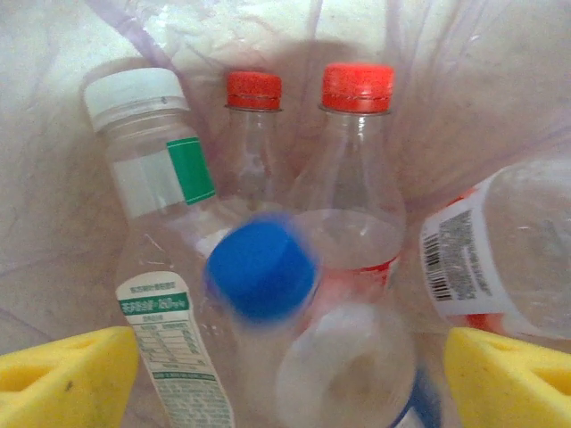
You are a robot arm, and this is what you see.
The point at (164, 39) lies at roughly 157 millimetres from the camera.
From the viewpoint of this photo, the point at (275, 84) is 185 millimetres away.
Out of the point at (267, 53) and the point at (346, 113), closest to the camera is the point at (346, 113).
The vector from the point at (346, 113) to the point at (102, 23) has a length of 105 millimetres.
